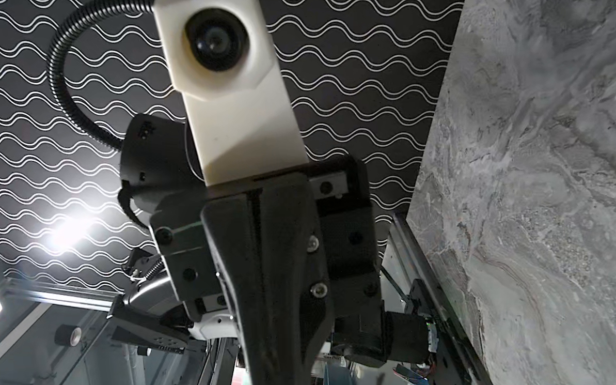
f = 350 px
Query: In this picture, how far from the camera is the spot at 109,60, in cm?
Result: About 64.0 cm from the camera.
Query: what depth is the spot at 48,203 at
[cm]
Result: 73.1 cm or so.
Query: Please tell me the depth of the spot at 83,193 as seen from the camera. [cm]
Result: Maybe 72.5 cm.
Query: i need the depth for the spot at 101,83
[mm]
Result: Looks like 652 mm.
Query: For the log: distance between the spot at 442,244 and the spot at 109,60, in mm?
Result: About 652 mm, straight-line.
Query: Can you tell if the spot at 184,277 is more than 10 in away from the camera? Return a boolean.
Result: False
